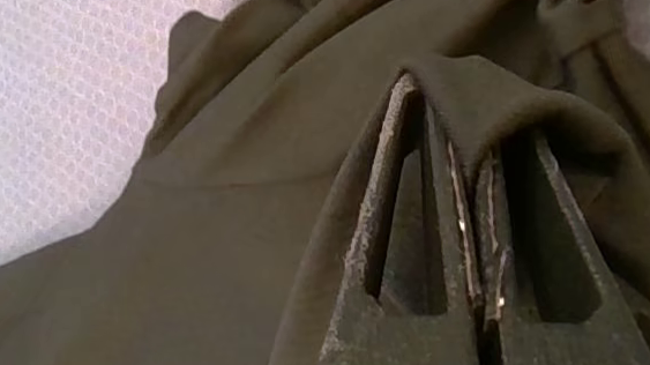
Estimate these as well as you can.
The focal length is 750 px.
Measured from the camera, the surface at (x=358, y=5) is 0.254 m away.
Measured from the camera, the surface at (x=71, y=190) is 0.380 m away.
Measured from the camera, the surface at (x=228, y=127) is 0.287 m away.
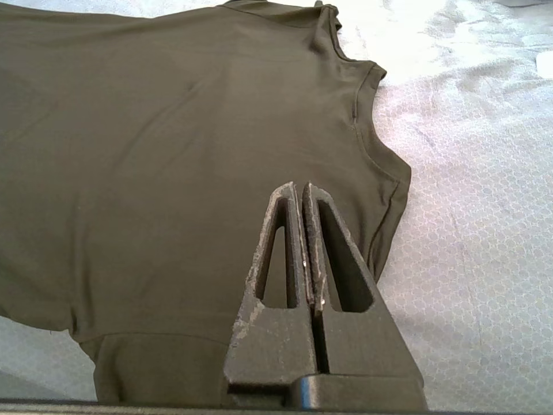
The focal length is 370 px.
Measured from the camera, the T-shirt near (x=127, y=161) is 0.315 m away.
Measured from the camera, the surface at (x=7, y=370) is 0.309 m away.
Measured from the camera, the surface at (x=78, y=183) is 0.302 m away.
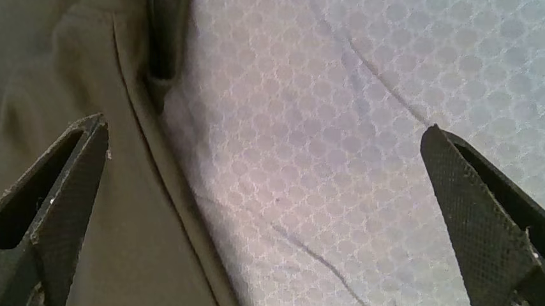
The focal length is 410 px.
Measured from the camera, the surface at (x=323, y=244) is 0.179 m away.
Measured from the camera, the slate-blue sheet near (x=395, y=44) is 0.154 m away.
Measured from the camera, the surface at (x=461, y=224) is 0.100 m away.
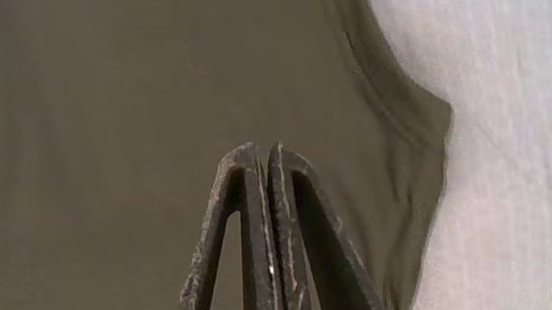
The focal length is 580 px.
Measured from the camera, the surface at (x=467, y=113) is 0.242 m away.
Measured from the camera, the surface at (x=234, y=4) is 0.240 m away.
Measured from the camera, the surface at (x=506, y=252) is 0.245 m away.
